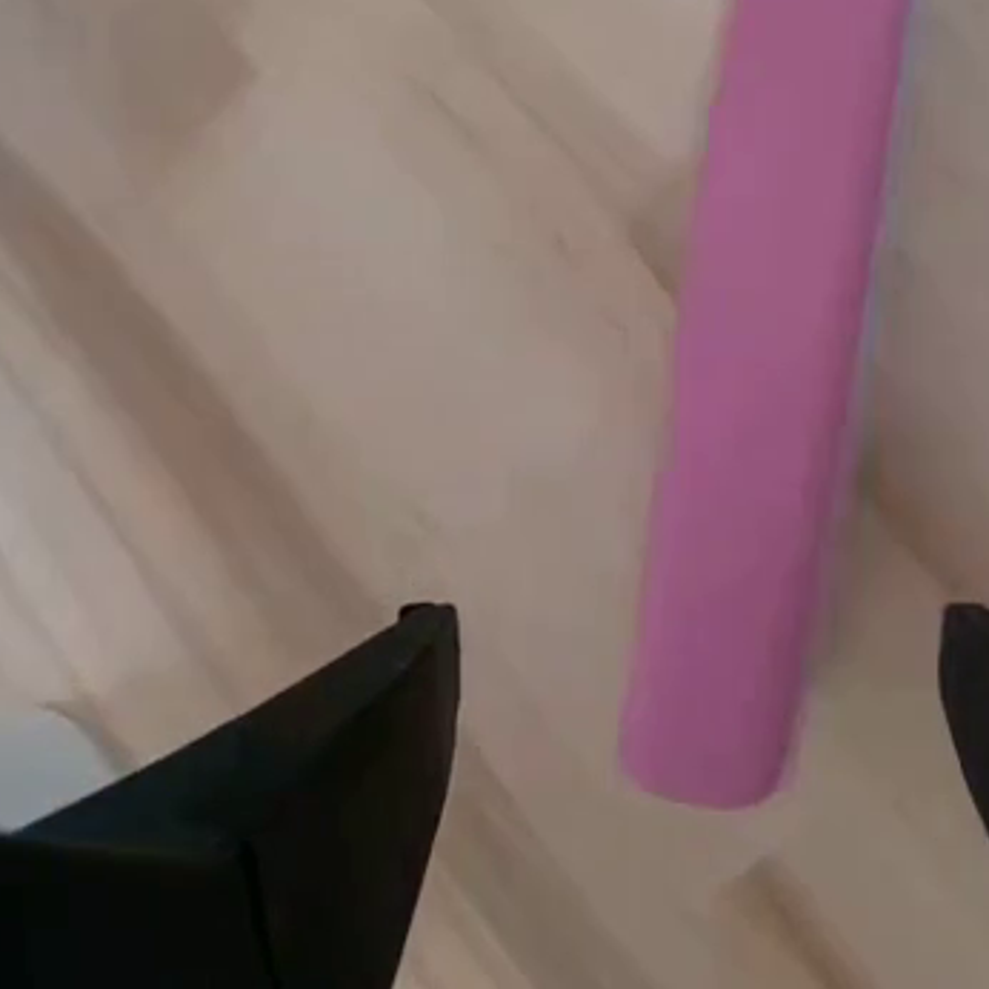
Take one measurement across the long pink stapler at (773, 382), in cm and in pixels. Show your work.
True size: about 3.0 cm
Edges: (677, 370), (855, 394)
Size in pixels = sqrt((855 - 677)^2 + (394 - 370)^2) = 180 px
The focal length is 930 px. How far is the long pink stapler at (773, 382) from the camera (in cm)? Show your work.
Depth = focal length * true size / size in pixels = 930 * 3.0 / 180 = 15.5 cm
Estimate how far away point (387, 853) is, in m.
0.083
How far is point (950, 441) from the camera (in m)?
0.209
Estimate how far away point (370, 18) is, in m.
0.246
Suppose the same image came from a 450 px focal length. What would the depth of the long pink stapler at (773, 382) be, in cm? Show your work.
Depth = focal length * true size / size in pixels = 450 * 3.0 / 180 = 7.5 cm
